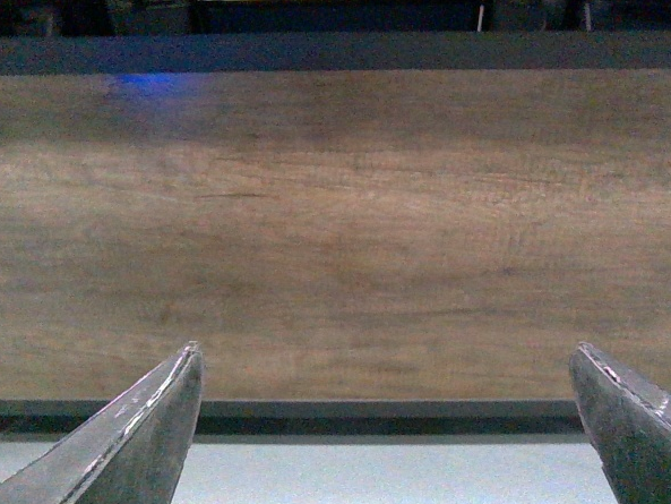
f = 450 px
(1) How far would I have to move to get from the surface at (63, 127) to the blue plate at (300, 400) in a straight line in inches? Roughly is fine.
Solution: I don't see any blue plate in this image.
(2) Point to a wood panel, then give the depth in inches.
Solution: (346, 232), 18 in
